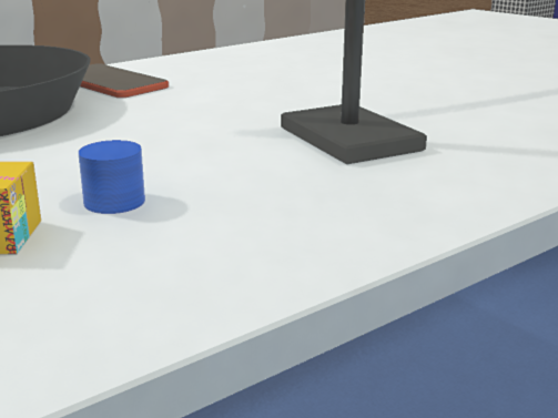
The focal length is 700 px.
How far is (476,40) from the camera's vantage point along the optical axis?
995mm

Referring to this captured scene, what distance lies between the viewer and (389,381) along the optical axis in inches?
57.78

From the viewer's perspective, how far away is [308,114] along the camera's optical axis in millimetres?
599

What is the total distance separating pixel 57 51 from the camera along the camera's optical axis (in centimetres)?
73.4

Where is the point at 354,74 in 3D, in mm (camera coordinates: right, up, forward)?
(59, 106, 555)

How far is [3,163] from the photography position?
0.409 meters

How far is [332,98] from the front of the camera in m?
0.709

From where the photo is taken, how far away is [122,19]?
118.1 centimetres

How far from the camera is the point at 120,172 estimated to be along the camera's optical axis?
433 millimetres

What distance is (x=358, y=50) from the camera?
1.800 ft

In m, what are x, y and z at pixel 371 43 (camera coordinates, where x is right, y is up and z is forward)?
(0.127, 0.229, 0.981)
